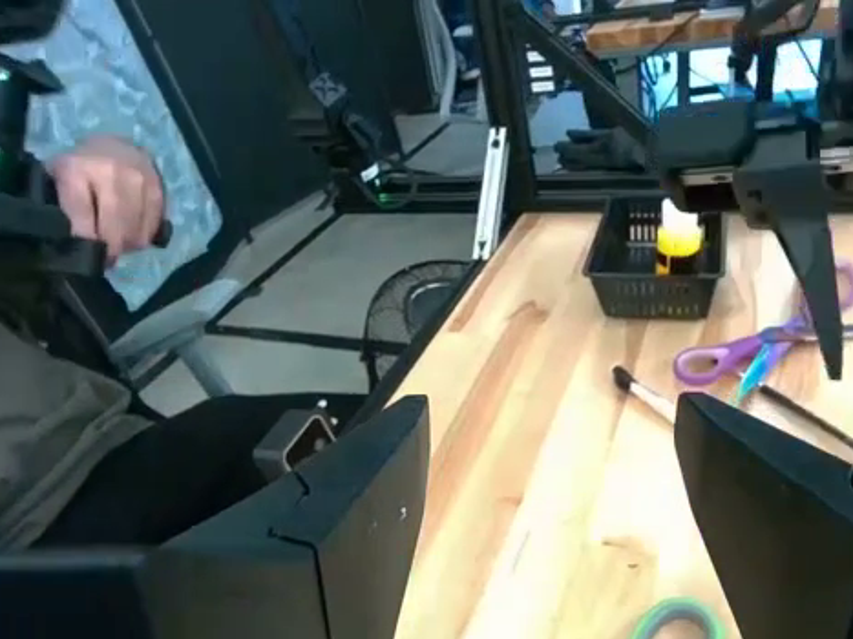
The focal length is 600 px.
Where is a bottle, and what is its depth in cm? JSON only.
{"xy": [682, 234], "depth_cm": 46.0}
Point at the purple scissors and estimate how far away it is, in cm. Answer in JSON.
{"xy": [762, 347], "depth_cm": 44.4}
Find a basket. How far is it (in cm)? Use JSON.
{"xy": [642, 294], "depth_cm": 49.0}
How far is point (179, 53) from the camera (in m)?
2.399
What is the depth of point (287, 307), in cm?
227.5
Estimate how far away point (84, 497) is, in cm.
64.5
